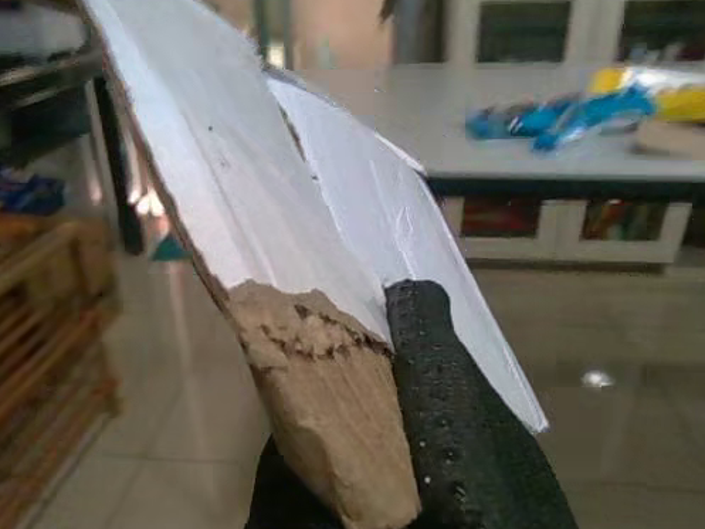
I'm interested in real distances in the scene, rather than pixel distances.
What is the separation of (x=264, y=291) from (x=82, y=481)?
3.740 ft

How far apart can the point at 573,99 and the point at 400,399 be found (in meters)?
0.605

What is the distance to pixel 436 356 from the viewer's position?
0.071 meters

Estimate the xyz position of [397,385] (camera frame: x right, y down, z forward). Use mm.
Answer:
(5, 14, 69)

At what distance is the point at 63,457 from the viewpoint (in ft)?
3.425

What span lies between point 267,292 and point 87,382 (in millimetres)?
1290

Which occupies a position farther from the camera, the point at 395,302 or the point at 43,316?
the point at 43,316

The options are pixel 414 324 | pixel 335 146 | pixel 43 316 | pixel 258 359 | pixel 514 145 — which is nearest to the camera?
pixel 258 359

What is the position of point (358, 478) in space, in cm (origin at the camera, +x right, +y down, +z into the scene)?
(0.1, 2.2, 5.8)

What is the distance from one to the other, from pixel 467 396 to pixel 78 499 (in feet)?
3.660

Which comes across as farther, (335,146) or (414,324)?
(335,146)

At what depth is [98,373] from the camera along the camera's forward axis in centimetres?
120.2

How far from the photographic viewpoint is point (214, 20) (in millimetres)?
128

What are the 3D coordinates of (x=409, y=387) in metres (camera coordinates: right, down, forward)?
(0.007, 0.014, 0.067)

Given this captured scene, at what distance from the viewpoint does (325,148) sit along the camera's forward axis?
5.79 inches

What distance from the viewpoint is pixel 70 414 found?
3.699 feet

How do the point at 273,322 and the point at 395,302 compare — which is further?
the point at 395,302

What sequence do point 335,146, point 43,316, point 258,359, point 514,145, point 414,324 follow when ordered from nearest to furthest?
point 258,359
point 414,324
point 335,146
point 514,145
point 43,316

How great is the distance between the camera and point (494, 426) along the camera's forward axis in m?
0.064

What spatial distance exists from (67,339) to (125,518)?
32.5cm

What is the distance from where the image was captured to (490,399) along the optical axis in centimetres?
6.7

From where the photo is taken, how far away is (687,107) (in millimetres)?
584

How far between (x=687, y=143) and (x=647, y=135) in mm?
33
